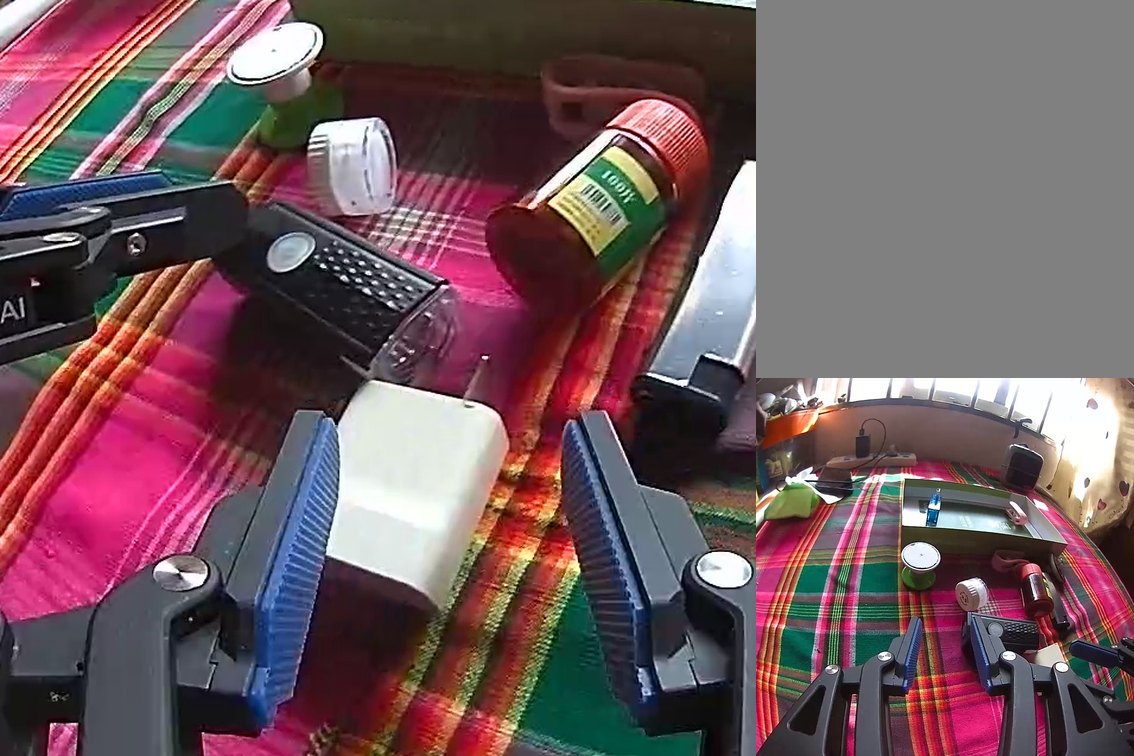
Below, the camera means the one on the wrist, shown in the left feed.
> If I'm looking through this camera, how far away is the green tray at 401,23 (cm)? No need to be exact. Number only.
23
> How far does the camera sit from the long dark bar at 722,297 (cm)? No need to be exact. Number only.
15
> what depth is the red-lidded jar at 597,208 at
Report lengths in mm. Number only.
149
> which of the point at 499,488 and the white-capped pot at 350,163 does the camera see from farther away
white-capped pot at 350,163
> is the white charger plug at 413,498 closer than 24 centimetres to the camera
Yes
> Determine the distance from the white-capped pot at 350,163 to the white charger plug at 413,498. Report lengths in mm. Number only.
98
